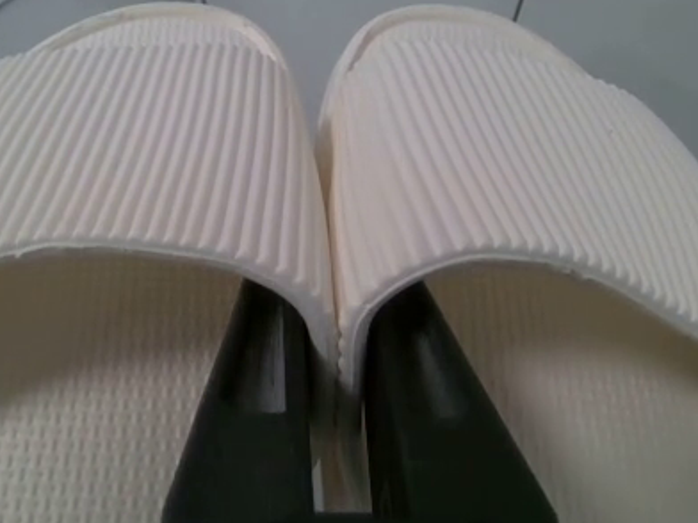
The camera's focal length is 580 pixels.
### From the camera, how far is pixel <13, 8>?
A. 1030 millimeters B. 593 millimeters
A

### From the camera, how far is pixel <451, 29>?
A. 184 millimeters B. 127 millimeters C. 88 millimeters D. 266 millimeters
A

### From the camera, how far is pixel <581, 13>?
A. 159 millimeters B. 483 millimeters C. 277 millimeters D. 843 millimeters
C

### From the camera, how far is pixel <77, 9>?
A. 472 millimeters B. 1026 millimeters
B

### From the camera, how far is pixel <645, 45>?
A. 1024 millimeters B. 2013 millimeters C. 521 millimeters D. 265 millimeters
D

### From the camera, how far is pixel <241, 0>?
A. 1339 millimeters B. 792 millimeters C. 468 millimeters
C

